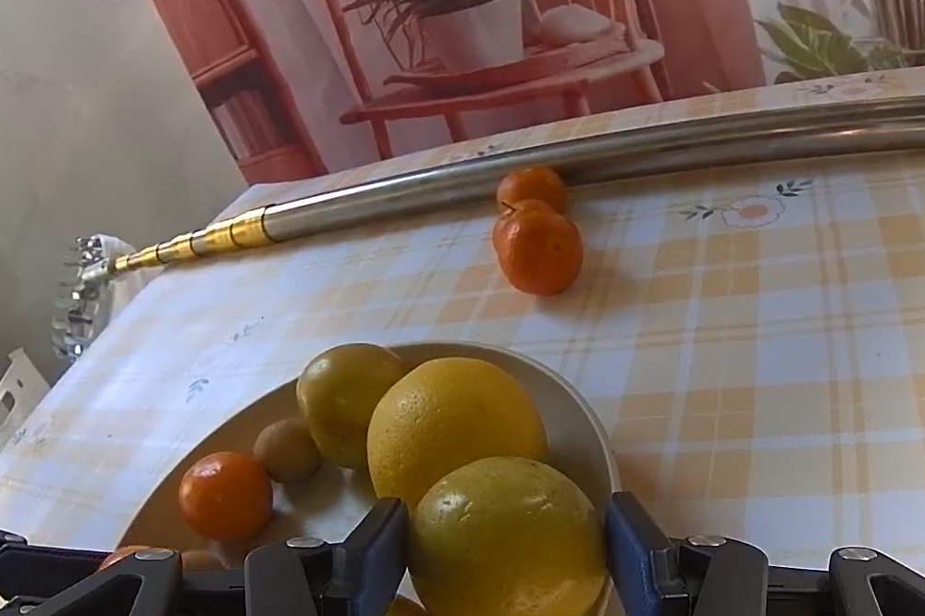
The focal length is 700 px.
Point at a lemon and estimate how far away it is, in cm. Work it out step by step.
Location: (453, 413)
Endpoints: (368, 454), (526, 393)
Span in pixels = sqrt((526 - 368)^2 + (454 - 393)^2) = 169 px
Physical span: about 5.1 cm
Distance from the camera = focal length * physical span / span in pixels = 700 * 5.1 / 169 = 21.1 cm
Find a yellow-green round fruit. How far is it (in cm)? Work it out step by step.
Location: (340, 388)
Endpoints: (320, 451), (365, 343)
Span in pixels = sqrt((365 - 320)^2 + (451 - 343)^2) = 117 px
Physical span: about 4.3 cm
Distance from the camera = focal length * physical span / span in pixels = 700 * 4.3 / 117 = 25.7 cm
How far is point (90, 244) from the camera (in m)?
0.684
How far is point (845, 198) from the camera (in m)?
0.302
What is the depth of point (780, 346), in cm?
24.5
